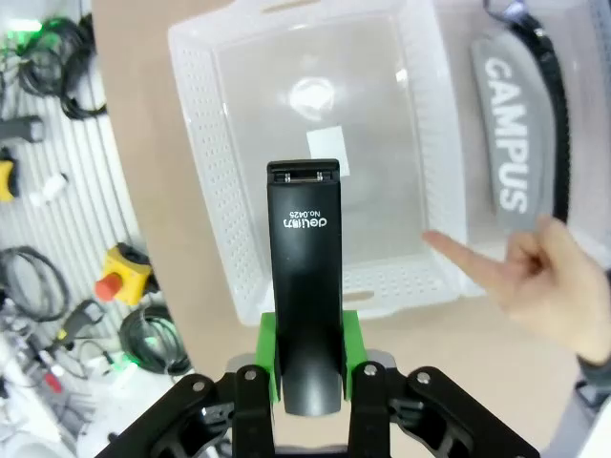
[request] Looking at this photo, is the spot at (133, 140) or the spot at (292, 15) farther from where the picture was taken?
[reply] the spot at (133, 140)
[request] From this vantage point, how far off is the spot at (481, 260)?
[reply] 8.9 inches
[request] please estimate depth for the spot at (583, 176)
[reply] 12.3 inches
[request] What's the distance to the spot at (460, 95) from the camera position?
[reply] 12.0 inches
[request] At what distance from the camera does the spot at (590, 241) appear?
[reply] 12.1 inches
